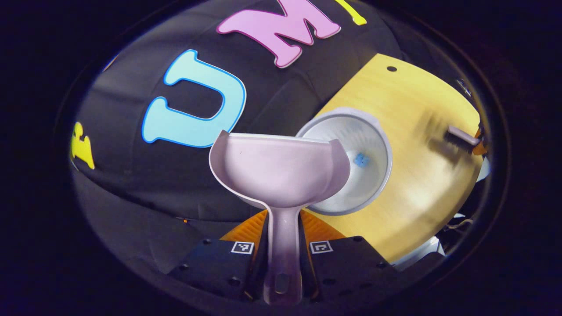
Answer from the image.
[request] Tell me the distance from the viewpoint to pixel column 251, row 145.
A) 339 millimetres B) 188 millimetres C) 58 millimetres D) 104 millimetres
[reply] B) 188 millimetres
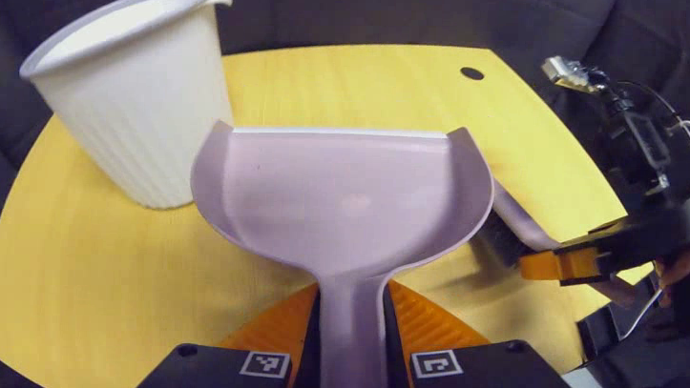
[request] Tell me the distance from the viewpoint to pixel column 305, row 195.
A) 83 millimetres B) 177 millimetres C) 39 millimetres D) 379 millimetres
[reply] B) 177 millimetres
